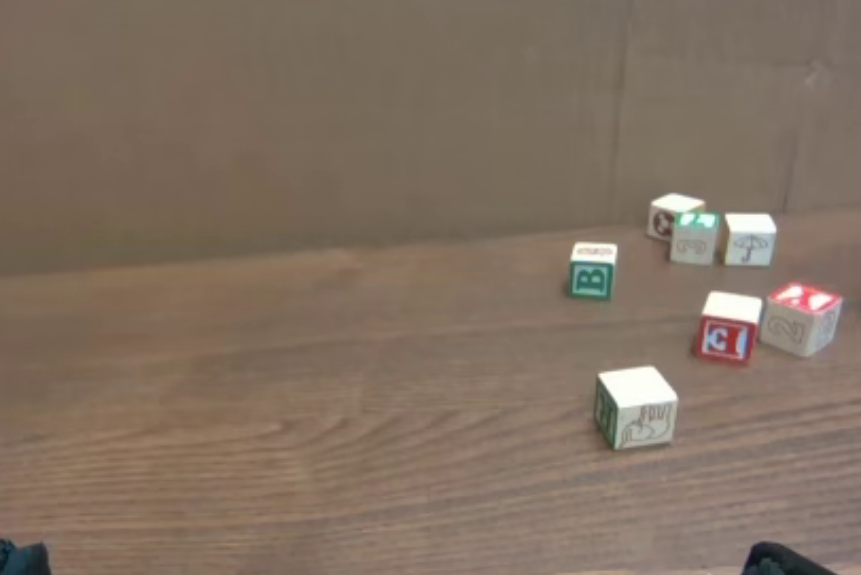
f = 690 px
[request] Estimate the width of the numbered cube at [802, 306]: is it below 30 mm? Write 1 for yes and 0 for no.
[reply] 0
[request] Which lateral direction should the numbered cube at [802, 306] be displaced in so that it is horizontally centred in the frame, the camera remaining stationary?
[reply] Left.
